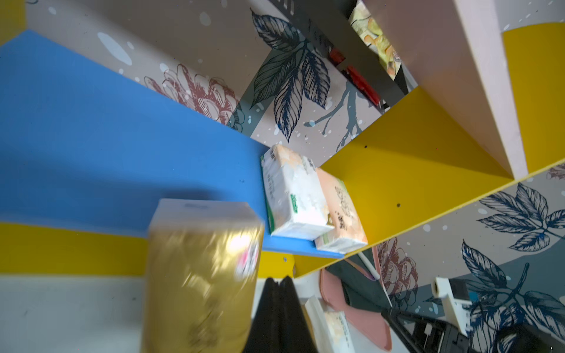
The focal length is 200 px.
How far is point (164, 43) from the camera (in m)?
0.434
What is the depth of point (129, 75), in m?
0.459
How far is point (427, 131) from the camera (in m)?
0.324
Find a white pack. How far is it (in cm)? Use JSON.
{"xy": [297, 205], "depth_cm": 27.3}
